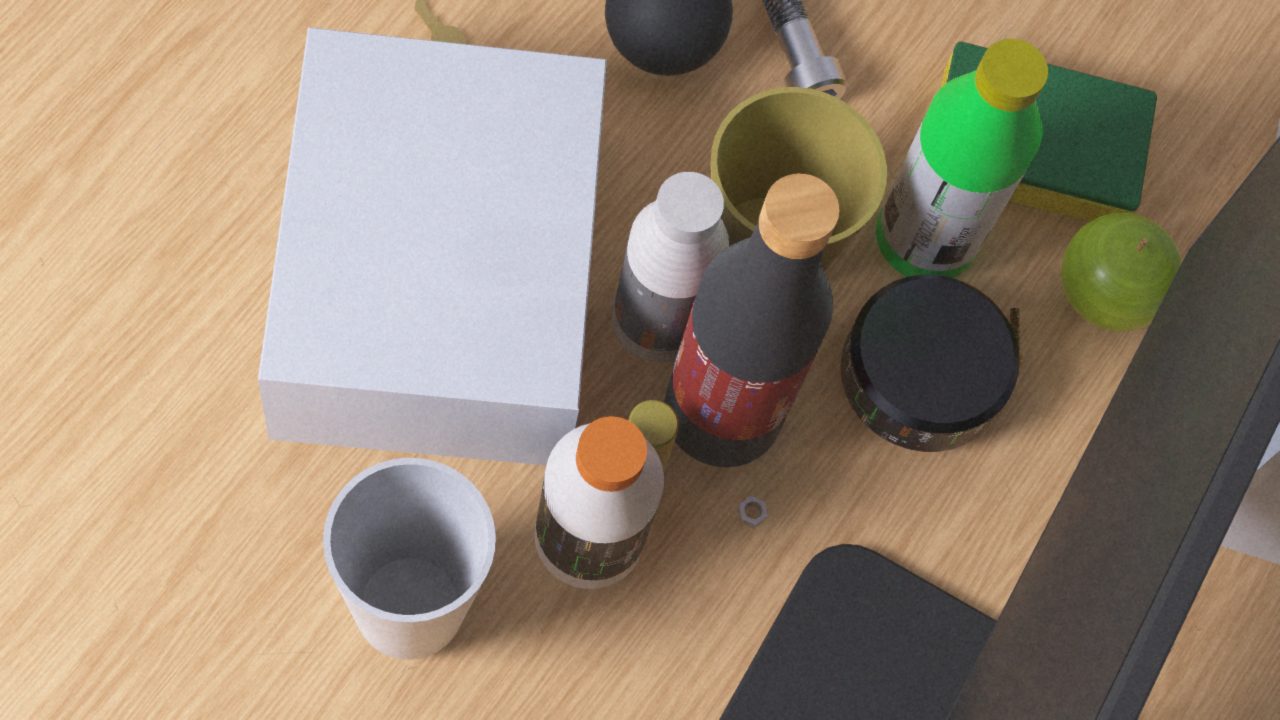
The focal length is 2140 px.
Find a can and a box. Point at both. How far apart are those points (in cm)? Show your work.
Can: pixel (929, 363), depth ~ 105.0 cm
Box: pixel (434, 248), depth ~ 99.5 cm
Difference across the image ~ 24.4 cm
Depth difference = 105.0 - 99.5 = 5.5 cm
Total distance = sqrt(difference across the image**2 + depth difference**2) = sqrt(24.4**2 + 5.5**2) = 25.0 cm
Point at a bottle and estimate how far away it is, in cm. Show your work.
Pixel: (755, 328)
Edge pixels: (695, 298), (822, 340)
Span in the image = sqrt((822 - 695)**2 + (340 - 298)**2) = 134 px
Actual span ~ 5.8 cm
Distance from the camera = focal length * actual span / span in the image = 2140 * 5.8 / 134 = 92.6 cm
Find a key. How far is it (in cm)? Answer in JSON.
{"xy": [438, 26], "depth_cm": 113.0}
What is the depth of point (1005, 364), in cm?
105.4
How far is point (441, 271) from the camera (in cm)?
99.1
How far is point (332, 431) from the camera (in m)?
1.021
